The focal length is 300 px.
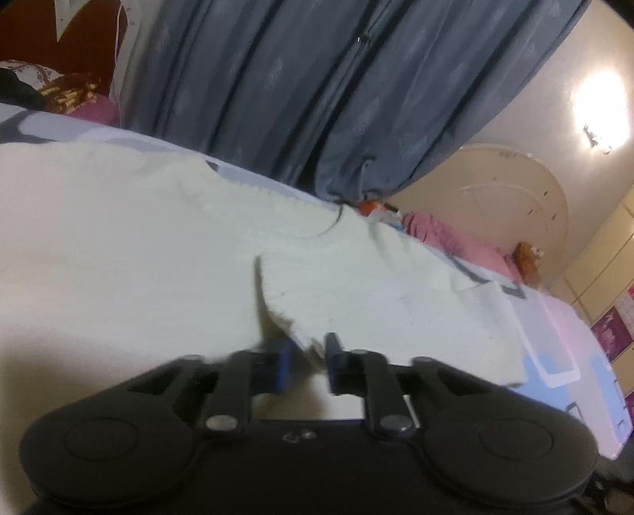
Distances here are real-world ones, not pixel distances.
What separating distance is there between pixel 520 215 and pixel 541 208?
192mm

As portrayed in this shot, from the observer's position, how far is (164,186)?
7.77 inches

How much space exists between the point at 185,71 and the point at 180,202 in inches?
34.75

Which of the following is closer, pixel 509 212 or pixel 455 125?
pixel 455 125

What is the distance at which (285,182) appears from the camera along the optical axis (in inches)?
45.71

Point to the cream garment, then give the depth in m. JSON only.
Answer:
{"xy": [138, 246], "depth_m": 0.155}

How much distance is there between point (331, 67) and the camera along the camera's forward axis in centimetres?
88.5

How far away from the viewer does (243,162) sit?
1092 millimetres

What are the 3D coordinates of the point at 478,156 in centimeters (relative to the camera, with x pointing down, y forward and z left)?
(-54.0, 116.8, -79.7)

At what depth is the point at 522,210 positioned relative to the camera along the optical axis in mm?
1393

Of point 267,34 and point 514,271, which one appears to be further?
point 514,271

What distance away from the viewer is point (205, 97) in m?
0.839

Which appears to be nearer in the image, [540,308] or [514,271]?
[540,308]

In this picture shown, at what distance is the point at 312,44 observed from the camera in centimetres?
80.3

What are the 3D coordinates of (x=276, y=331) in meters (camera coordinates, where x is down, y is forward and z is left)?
(0.035, 0.162, 0.020)

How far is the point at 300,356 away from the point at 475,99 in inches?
47.96

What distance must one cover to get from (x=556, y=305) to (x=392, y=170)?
793 mm

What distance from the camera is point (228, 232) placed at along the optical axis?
200 mm
